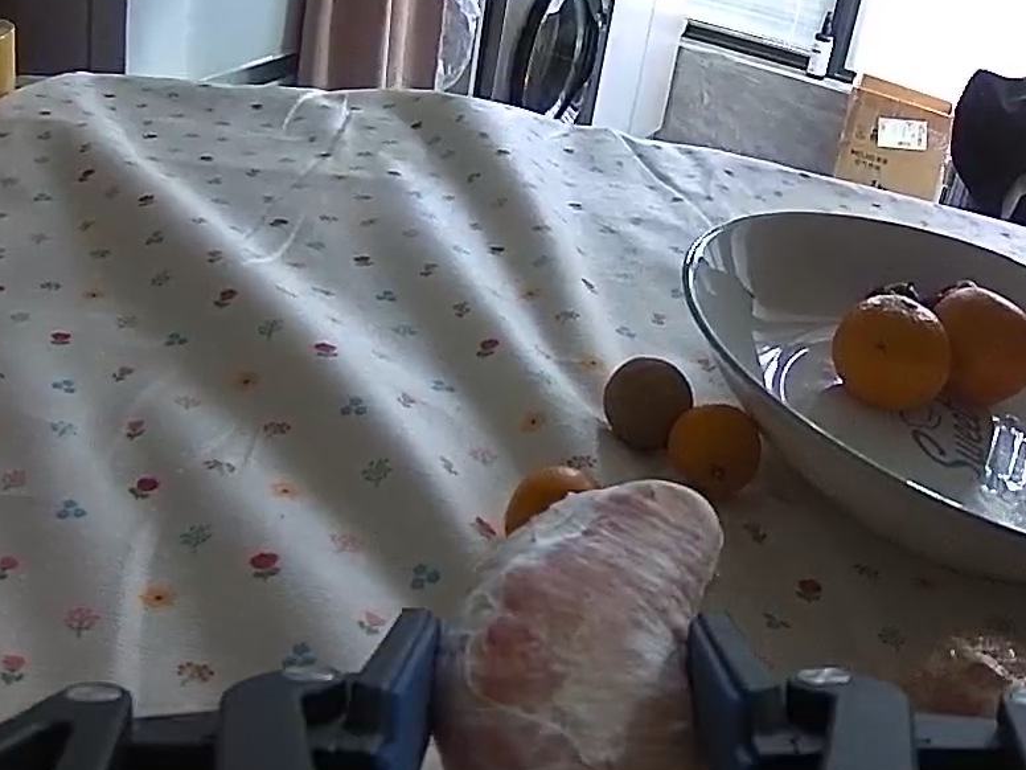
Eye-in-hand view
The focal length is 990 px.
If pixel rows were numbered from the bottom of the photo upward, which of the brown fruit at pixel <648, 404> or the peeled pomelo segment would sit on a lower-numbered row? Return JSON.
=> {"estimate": "the peeled pomelo segment"}
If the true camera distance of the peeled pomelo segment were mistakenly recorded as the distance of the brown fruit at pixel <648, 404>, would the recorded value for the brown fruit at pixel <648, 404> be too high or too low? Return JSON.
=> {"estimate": "too low"}
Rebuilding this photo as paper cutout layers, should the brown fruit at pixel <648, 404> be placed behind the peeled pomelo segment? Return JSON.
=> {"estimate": "yes"}
